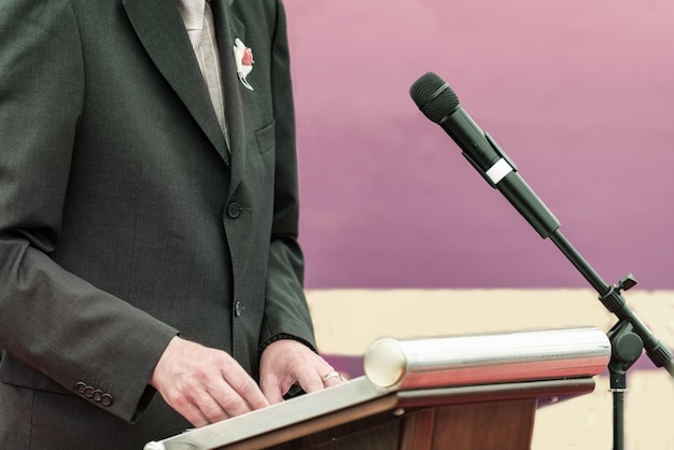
**Compute the depth of the microphone in camera coordinates. Round it.**
about 1.8 m

**Which is largest, the microphone or the boutonniere at pixel (243, 61)?**
the microphone

**would the microphone head be more than 0.068 m across
(yes/no)**
no

**Not the pixel distance, the real one: how far is the boutonniere at pixel (243, 61) from the microphone at pixel (480, 150)? Round it.**
about 0.3 m

